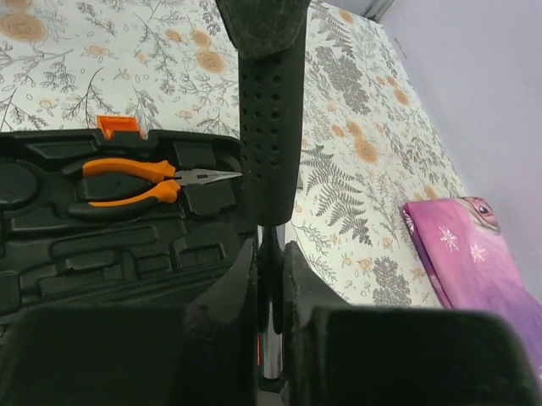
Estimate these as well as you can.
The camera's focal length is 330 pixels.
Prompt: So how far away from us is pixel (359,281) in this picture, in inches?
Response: 15.6 inches.

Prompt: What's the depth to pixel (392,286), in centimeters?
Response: 42.0 centimeters.

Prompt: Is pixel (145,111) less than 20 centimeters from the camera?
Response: Nope.

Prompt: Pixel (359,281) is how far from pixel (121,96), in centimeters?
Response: 34.0 centimeters.

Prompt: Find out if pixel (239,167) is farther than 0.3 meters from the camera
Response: Yep.

